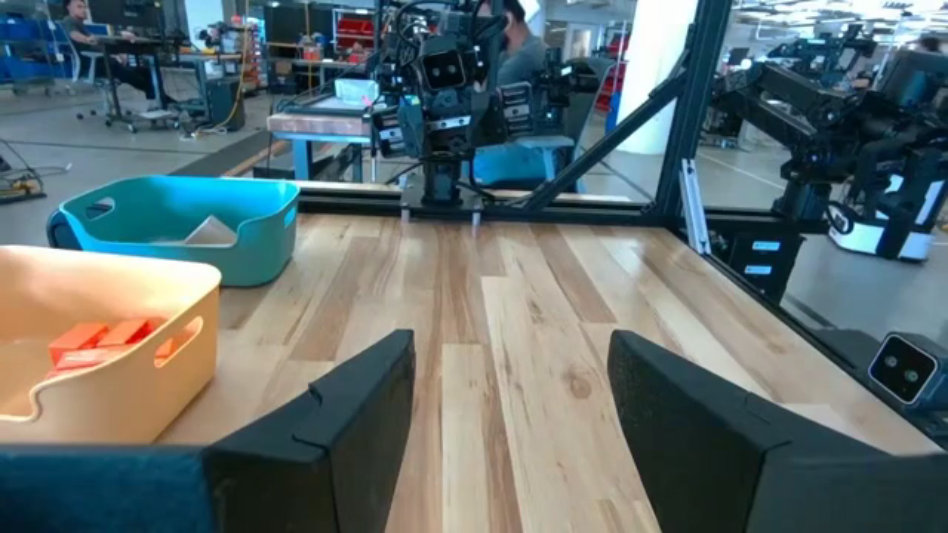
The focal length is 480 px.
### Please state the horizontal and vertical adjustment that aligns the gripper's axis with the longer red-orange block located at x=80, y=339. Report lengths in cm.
left: 29.3 cm / down: 10.5 cm

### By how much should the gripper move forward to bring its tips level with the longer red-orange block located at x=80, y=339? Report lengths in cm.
around 20.2 cm

